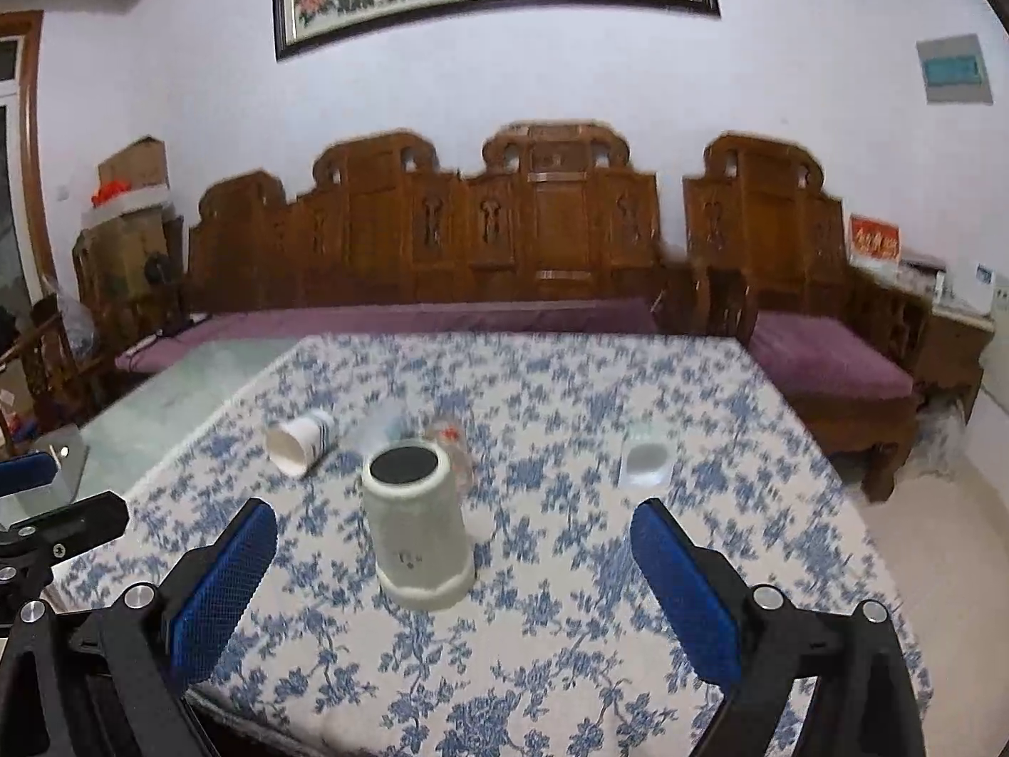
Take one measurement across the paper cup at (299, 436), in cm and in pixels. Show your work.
True span ≈ 6.5 cm
Opposite edges: (285, 422), (320, 458)
Apparent span = √((320 - 285)² + (458 - 422)²) = 50 px
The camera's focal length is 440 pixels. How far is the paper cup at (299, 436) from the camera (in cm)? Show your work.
Distance from the camera = focal length · true span / apparent span = 440 · 6.5 / 50 = 57.2 cm
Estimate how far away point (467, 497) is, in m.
0.486
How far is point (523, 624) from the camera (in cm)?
32.9
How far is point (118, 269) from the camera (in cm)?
158.5
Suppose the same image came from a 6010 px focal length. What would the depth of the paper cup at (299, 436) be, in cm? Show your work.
Distance from the camera = focal length · true span / apparent span = 6010 · 6.5 / 50 = 781.3 cm
